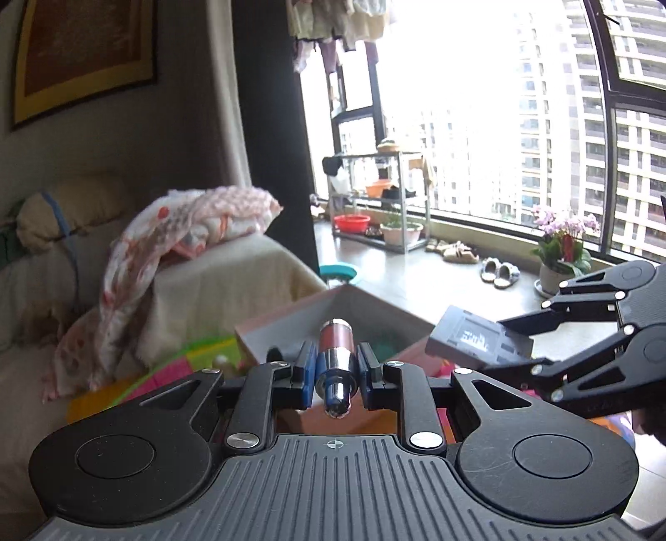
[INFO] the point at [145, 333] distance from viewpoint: 42 cm
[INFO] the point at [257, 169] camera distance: 98 cm
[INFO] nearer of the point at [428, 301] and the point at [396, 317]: the point at [396, 317]
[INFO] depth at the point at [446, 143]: 227 cm
